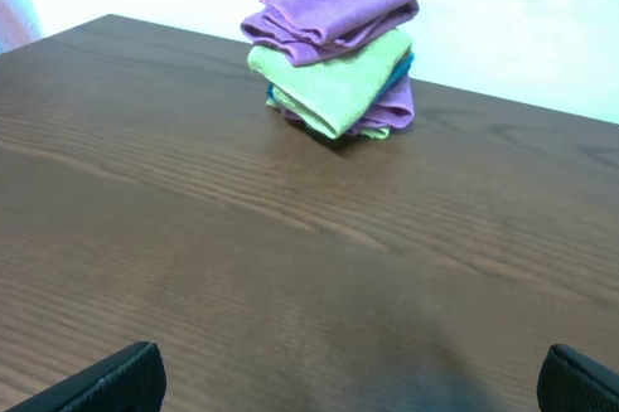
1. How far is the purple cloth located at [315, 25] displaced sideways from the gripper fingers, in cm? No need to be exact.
Close to 3 cm left.
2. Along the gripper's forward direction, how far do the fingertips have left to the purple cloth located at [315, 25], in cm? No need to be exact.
It's 33 cm.
